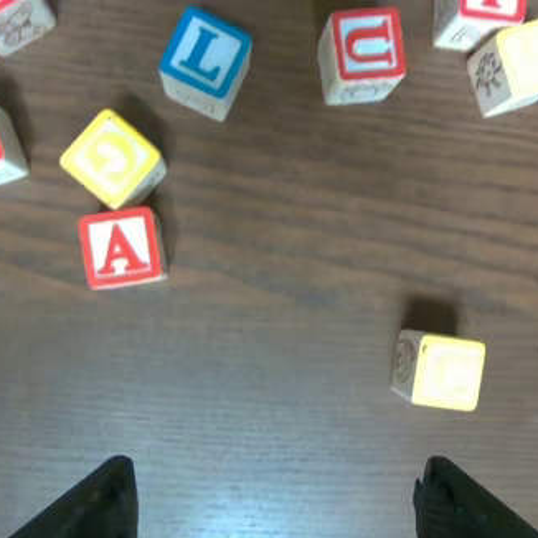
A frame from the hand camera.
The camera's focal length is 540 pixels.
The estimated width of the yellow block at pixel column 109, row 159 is three centimetres.
